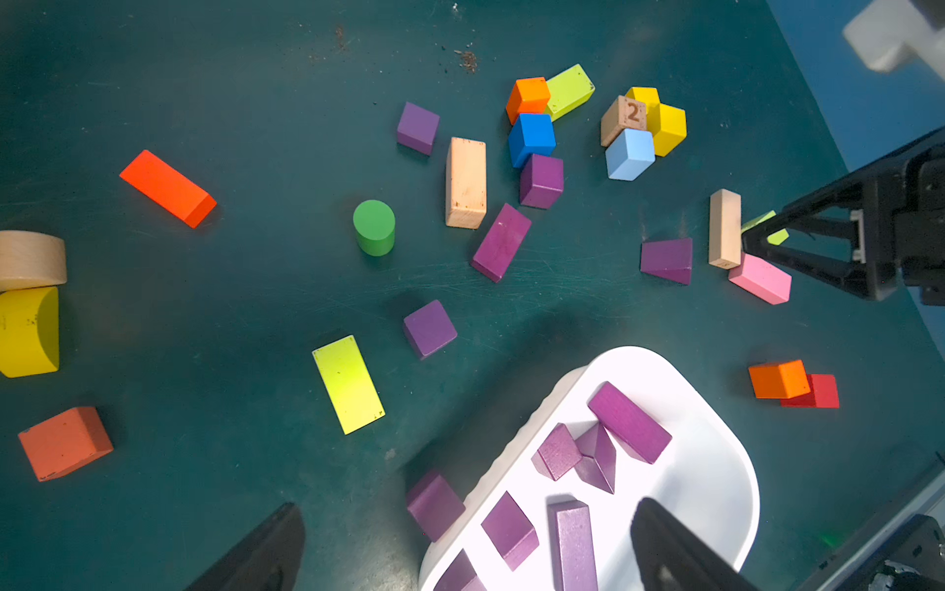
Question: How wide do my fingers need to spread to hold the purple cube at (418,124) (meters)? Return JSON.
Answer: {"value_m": 0.031}

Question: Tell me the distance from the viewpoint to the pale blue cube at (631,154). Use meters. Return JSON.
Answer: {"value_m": 0.302}

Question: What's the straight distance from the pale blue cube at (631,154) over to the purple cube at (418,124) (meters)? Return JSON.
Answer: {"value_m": 0.193}

